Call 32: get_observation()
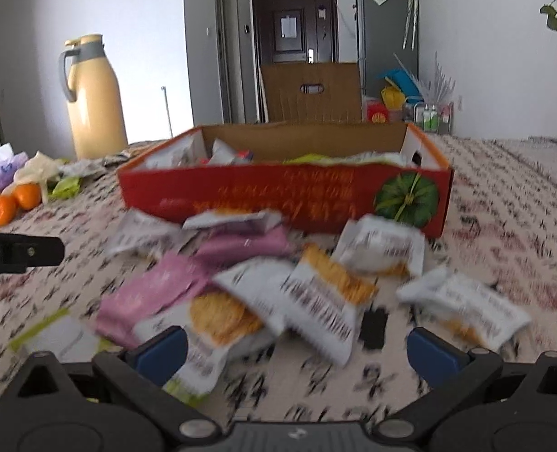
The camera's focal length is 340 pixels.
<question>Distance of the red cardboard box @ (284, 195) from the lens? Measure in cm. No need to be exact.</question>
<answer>roughly 30 centimetres</answer>
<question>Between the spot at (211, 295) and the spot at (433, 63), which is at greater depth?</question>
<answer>the spot at (433, 63)</answer>
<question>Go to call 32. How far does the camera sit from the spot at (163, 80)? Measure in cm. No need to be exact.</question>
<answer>roughly 266 centimetres</answer>
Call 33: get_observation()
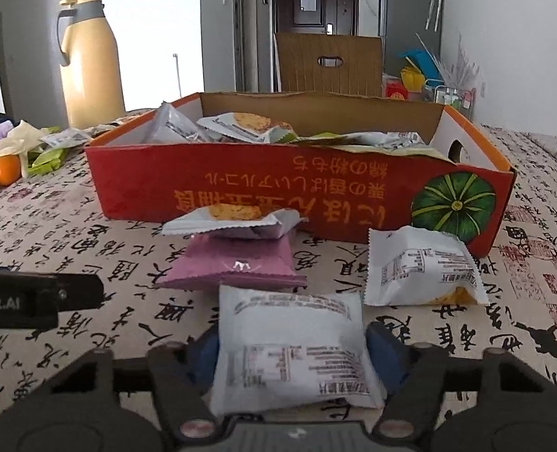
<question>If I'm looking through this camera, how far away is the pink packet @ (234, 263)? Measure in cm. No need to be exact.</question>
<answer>roughly 17 centimetres</answer>
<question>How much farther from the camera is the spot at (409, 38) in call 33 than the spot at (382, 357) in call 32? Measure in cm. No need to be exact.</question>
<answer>230 centimetres</answer>
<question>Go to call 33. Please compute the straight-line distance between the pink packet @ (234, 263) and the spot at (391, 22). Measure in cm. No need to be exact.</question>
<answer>roughly 307 centimetres</answer>
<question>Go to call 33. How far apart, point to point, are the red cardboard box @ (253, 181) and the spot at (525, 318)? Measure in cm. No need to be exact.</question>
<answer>roughly 20 centimetres</answer>
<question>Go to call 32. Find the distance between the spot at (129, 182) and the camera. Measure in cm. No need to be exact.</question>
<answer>roughly 32 centimetres</answer>
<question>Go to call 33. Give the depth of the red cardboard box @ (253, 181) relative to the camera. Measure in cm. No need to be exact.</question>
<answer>roughly 22 centimetres</answer>
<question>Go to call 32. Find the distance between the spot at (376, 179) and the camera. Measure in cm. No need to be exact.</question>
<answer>roughly 27 centimetres</answer>
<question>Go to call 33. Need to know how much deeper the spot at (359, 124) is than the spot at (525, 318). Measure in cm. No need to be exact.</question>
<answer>roughly 24 centimetres</answer>
